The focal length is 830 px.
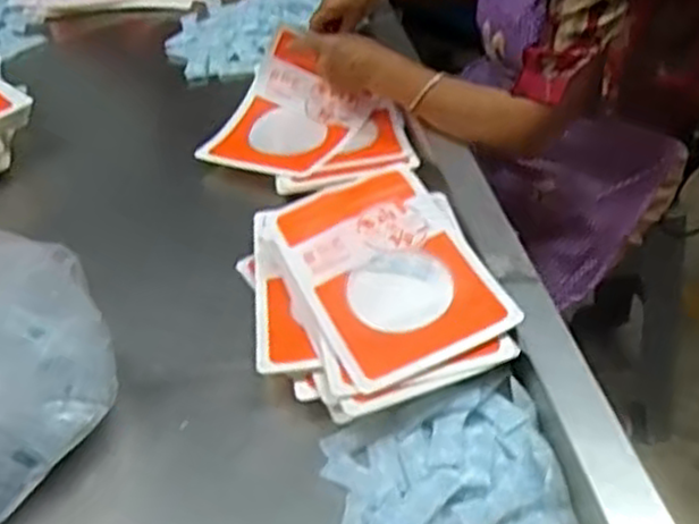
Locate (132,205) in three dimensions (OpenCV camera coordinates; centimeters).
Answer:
(-39.6, -10.3, 153.2)

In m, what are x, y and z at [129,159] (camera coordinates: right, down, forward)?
(-0.392, -0.184, 1.500)

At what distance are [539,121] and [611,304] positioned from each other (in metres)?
0.826

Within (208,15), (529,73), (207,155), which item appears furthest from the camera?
(208,15)

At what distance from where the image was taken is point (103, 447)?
2.458ft

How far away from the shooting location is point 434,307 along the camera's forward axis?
2.548 ft

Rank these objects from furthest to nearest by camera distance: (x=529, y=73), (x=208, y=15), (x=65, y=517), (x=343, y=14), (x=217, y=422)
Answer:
(x=208, y=15) → (x=343, y=14) → (x=529, y=73) → (x=217, y=422) → (x=65, y=517)

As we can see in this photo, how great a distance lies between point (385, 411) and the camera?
0.739m

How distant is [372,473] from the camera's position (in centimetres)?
69.9

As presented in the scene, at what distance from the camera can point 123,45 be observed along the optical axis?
4.608 ft

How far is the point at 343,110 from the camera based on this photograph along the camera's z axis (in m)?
1.093

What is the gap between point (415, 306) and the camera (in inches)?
30.64

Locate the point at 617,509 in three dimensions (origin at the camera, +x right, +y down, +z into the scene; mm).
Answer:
(197, 182, 601)

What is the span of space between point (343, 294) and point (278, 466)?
173 mm

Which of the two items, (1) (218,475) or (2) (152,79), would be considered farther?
(2) (152,79)

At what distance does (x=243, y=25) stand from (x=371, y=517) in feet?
2.858

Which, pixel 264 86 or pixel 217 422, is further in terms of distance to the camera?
pixel 264 86

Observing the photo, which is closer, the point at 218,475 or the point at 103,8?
the point at 218,475

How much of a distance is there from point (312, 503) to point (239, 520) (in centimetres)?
6.1

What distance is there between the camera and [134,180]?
1.522 meters

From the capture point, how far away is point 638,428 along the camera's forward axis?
1.416 metres

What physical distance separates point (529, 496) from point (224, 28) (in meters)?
0.903

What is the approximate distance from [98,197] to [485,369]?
96.0 centimetres
